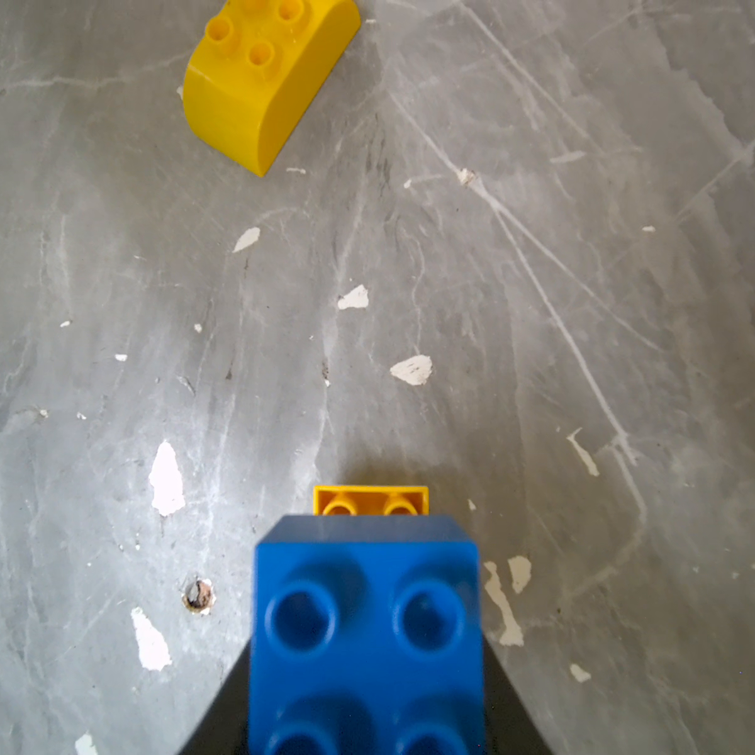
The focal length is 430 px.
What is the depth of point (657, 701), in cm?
11.7
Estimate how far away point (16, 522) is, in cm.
14.1
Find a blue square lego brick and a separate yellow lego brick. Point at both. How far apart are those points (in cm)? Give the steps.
Blue square lego brick: at (369, 643), depth: about 6.0 cm
Separate yellow lego brick: at (272, 45), depth: about 12.1 cm
Offset in the image plane: about 12.6 cm
Depth offset = 12.1 - 6.0 = 6.1 cm
Total distance = sqrt(offset in the image plane^2 + depth offset^2) = sqrt(12.6^2 + 6.1^2) = 14.0 cm
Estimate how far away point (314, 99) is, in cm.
14.3
